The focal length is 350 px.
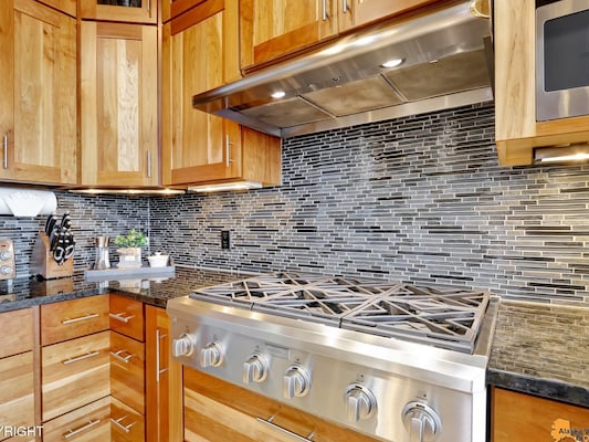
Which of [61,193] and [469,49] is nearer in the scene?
[469,49]

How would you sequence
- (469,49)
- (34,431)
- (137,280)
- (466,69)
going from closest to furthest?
1. (469,49)
2. (466,69)
3. (34,431)
4. (137,280)

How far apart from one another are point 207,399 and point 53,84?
5.21 ft

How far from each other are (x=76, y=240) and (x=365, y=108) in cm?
175

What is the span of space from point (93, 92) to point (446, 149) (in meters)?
1.65

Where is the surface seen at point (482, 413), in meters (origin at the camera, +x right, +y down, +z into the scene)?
(0.37, 0.38, 0.72)

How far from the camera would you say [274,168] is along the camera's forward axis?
1697 millimetres

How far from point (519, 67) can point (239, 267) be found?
147 cm

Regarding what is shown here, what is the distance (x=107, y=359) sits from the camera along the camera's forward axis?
1548 millimetres

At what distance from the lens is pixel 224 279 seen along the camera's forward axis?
1687mm

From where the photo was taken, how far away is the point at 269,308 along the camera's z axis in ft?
3.52

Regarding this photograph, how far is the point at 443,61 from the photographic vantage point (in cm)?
103

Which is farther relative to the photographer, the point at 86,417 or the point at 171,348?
the point at 86,417

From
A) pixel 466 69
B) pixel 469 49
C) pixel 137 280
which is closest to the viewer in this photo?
pixel 469 49

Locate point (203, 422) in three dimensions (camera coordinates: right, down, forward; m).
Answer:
(-0.31, 0.70, 1.20)

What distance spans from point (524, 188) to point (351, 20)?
2.58ft

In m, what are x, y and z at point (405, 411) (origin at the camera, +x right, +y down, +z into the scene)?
(0.24, 0.41, 0.77)

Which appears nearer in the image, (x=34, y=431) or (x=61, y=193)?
(x=34, y=431)

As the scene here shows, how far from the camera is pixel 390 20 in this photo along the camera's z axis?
3.50ft

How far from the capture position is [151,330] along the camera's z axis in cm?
137

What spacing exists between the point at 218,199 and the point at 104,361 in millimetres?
968

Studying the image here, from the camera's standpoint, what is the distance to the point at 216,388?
1.16 metres

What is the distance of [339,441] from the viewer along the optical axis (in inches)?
35.6
